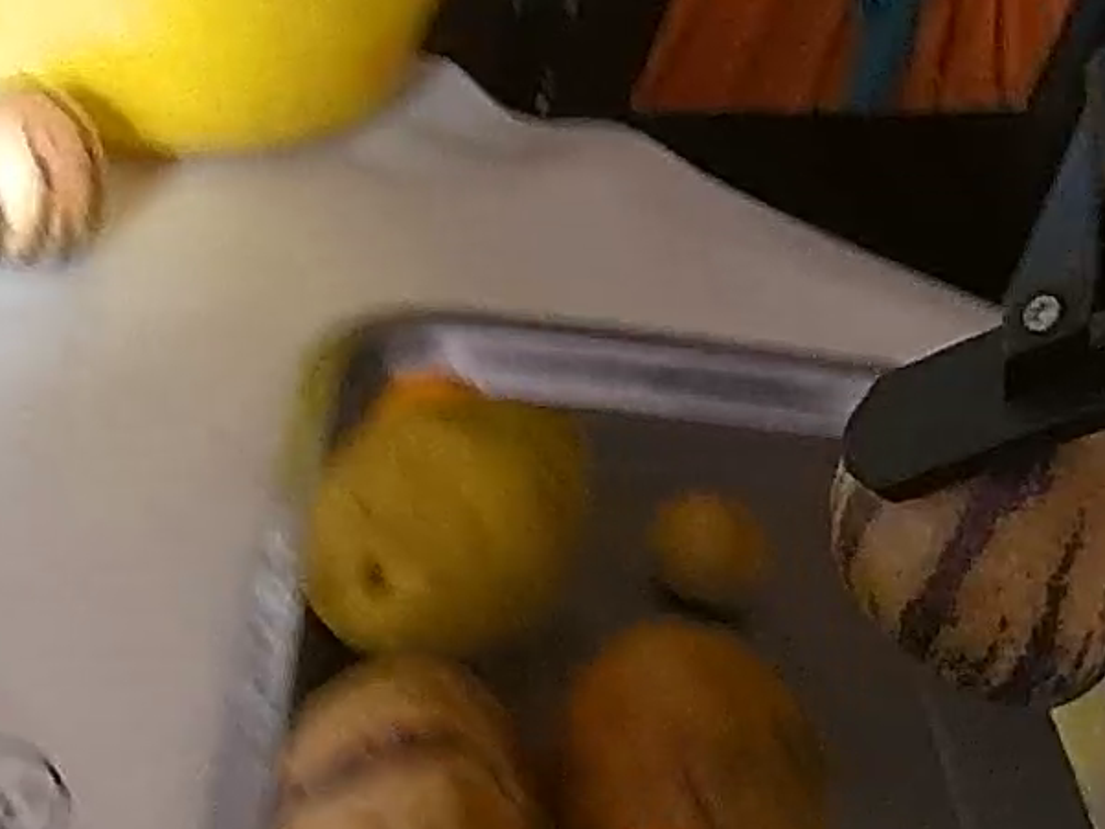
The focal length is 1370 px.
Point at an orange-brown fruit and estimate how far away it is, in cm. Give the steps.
Position in the image: (690, 747)
Opposite edges: (565, 700), (825, 802)
Span in the image = sqrt((825 - 565)^2 + (802 - 700)^2) = 279 px
True span ≈ 4.8 cm
Distance = focal length * true span / span in the image = 1370 * 4.8 / 279 = 23.6 cm
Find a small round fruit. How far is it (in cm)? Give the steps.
Position in the image: (708, 545)
Opposite edges: (652, 523), (759, 576)
Span in the image = sqrt((759 - 652)^2 + (576 - 523)^2) = 119 px
True span ≈ 2.8 cm
Distance = focal length * true span / span in the image = 1370 * 2.8 / 119 = 32.2 cm
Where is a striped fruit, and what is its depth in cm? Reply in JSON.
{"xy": [24, 181], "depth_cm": 34.6}
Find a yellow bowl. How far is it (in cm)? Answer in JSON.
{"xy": [199, 11], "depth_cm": 37.8}
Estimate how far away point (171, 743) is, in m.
0.251
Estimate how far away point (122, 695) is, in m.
0.257
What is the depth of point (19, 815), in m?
0.227
